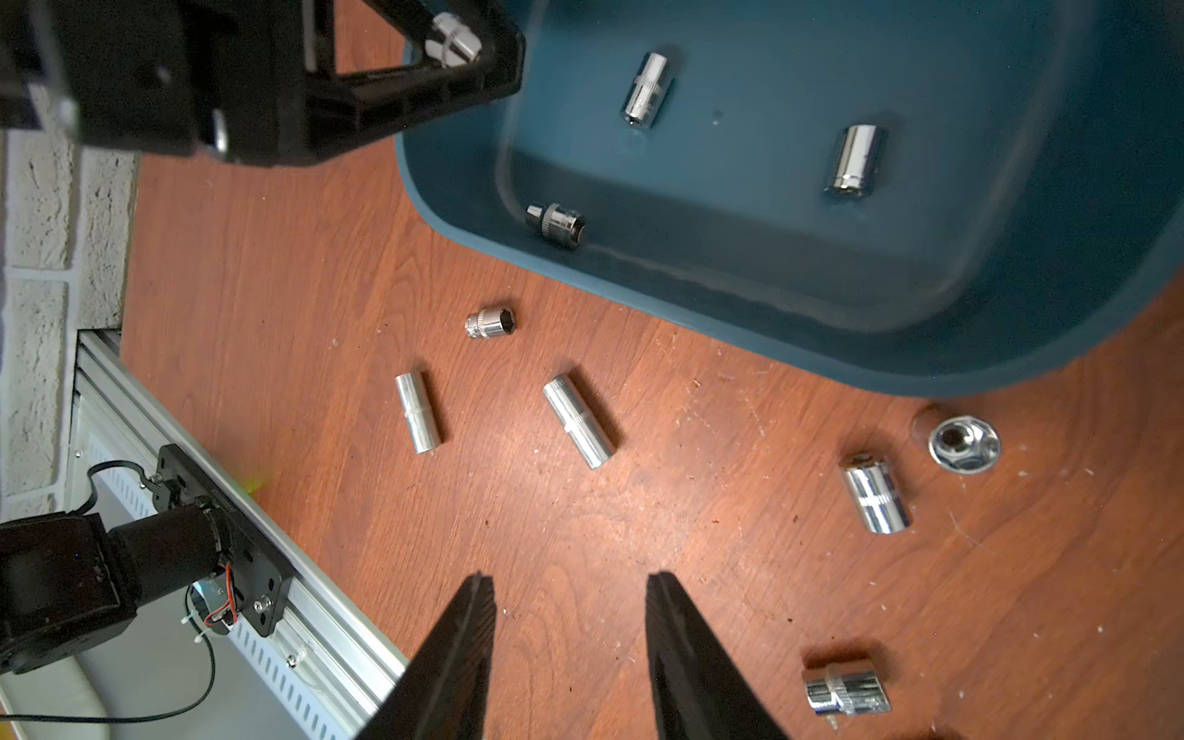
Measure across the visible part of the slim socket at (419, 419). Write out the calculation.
Physical span ≈ 4.7 cm
Edge pixels: (406, 373), (429, 450)
Apparent span = √((429 − 406)² + (450 − 373)²) = 80 px
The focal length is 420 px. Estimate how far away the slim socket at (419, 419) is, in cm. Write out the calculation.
Depth = focal length × physical span / apparent span = 420 × 4.7 / 80 = 24.7 cm
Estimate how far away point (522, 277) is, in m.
0.23
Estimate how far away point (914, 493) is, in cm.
16.7
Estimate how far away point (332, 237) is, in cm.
29.4
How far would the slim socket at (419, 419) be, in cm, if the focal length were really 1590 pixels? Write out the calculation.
Depth = focal length × physical span / apparent span = 1590 × 4.7 / 80 = 93.4 cm
